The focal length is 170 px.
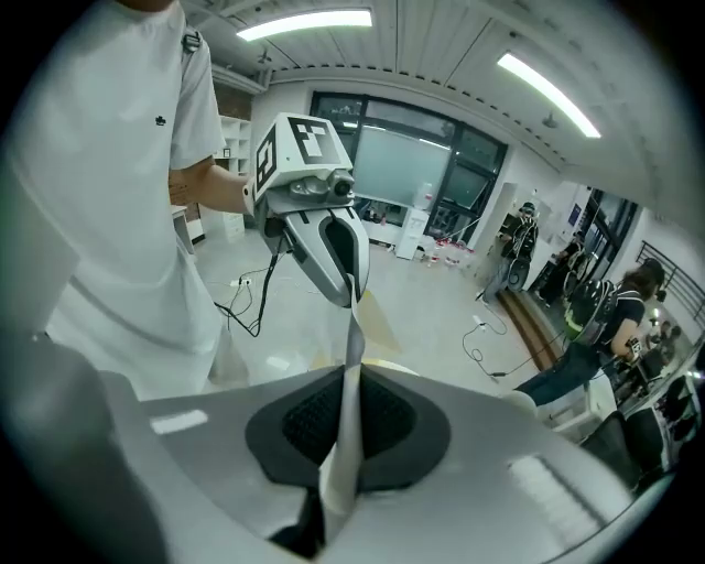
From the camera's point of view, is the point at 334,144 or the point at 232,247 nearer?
the point at 334,144

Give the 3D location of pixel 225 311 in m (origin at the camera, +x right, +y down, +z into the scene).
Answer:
(-1.167, 0.249, 1.289)

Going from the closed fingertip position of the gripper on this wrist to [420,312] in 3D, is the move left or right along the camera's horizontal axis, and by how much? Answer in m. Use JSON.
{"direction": "right", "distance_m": 0.745}

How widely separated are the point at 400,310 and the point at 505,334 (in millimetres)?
1505

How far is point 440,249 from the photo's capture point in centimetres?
257.2

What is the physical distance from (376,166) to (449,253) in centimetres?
195.2

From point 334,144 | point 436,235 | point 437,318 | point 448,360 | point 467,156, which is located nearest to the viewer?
point 334,144

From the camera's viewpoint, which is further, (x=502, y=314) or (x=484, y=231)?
(x=484, y=231)

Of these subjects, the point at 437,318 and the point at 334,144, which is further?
the point at 437,318

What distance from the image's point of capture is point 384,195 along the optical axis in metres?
2.77

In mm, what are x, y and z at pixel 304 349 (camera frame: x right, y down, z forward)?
(-377, 508, 1207)

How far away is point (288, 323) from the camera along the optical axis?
135.5 centimetres

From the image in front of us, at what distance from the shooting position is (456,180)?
2332 mm

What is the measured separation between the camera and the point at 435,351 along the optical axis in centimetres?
137.1

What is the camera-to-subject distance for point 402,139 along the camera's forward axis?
2.16 metres

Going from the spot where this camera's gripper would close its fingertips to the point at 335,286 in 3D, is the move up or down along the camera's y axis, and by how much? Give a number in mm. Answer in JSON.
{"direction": "up", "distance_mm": 50}

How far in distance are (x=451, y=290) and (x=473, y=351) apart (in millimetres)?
1055

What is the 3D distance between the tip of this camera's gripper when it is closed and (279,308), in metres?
1.51

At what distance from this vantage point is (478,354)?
1396mm

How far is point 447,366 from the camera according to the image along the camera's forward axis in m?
1.26

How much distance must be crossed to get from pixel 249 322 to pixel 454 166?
11.672 feet

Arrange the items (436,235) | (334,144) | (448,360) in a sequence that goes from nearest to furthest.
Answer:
(334,144), (448,360), (436,235)

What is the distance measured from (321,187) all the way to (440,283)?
2556 millimetres

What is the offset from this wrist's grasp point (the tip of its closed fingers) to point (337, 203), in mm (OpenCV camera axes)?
(-12, -148, 78)

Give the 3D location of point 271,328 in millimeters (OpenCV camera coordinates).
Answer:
(-680, 373, 1277)

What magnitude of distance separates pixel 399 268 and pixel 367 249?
237.1 cm

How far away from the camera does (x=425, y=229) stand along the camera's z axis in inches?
116.49
